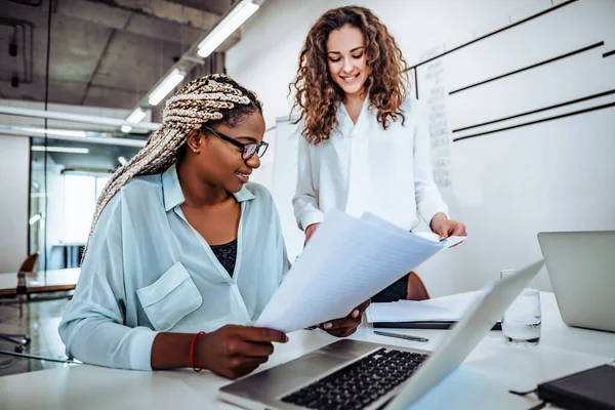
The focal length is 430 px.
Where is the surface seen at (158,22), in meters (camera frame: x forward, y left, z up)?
(5.17, 1.80, 2.21)

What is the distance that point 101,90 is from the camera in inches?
268

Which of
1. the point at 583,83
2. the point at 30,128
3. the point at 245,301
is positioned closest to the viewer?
the point at 245,301

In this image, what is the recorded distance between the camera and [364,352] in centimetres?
71

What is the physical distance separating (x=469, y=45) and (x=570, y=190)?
1017 mm

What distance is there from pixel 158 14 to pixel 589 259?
5.21m

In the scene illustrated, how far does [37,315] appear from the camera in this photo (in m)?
5.03

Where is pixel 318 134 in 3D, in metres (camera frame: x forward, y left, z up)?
(1.66, -0.04, 0.27)

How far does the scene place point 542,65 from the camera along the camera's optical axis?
7.00 feet

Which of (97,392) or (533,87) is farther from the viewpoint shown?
(533,87)

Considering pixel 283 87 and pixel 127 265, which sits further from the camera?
pixel 283 87

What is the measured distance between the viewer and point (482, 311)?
49cm

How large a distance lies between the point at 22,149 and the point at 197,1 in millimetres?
3207

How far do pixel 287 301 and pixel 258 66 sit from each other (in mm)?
4635

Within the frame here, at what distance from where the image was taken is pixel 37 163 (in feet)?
19.8

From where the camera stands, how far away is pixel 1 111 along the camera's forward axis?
3910mm

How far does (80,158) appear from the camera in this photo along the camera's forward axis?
7.15 metres

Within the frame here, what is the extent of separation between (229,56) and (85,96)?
2848 mm

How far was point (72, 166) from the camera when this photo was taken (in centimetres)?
696

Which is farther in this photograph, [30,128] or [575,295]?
[30,128]

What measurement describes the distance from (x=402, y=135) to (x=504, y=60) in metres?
1.10

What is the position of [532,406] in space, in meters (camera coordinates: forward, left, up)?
(0.52, -0.27, -0.25)

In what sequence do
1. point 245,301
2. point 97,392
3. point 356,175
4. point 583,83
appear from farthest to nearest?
point 583,83
point 356,175
point 245,301
point 97,392
